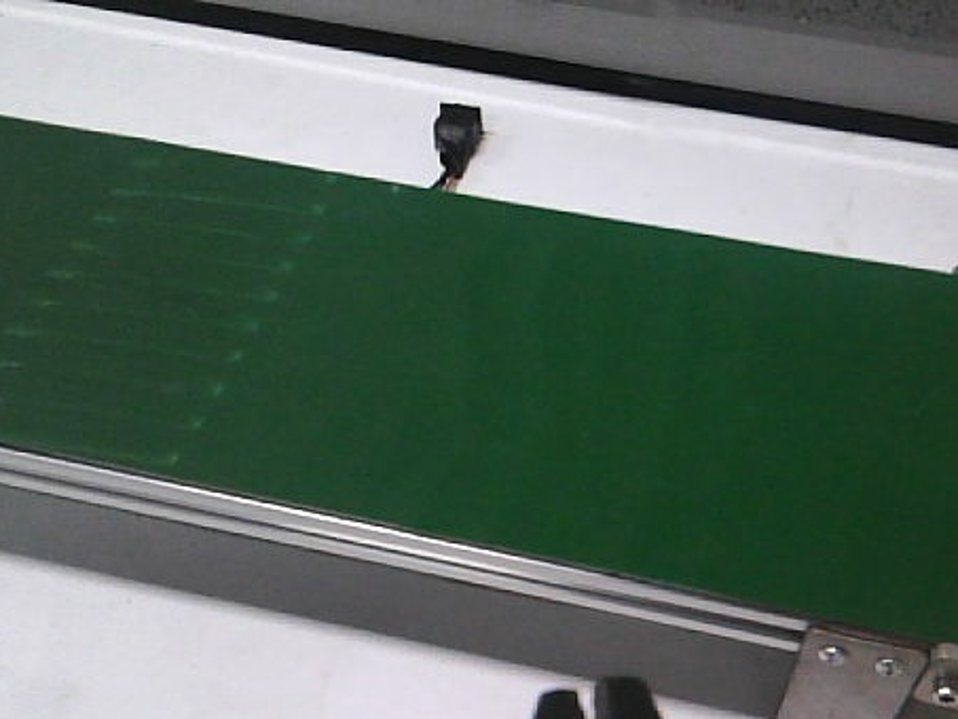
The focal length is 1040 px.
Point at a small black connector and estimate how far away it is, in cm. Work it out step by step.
Pixel: (459, 121)
Edge pixels: (458, 104), (458, 178)
Apparent span = 178 − 104 = 74 px
True span ≈ 3.8 cm
Distance = focal length × true span / apparent span = 1040 × 3.8 / 74 = 53.4 cm
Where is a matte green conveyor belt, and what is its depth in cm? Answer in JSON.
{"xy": [925, 455], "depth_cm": 32.3}
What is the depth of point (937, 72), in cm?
50.2
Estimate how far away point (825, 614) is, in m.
0.29
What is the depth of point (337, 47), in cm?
57.0
